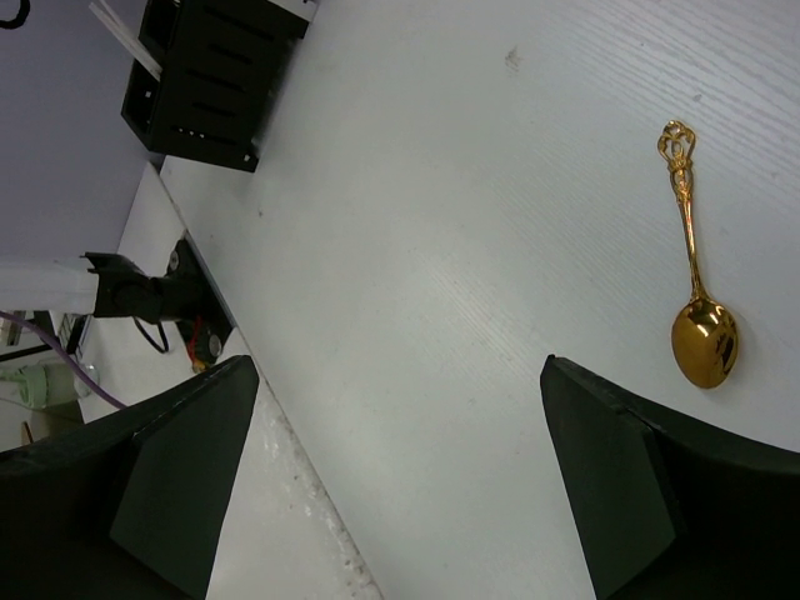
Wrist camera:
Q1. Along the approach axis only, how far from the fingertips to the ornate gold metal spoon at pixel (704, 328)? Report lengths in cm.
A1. 9.1

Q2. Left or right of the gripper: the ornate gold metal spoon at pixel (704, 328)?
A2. right

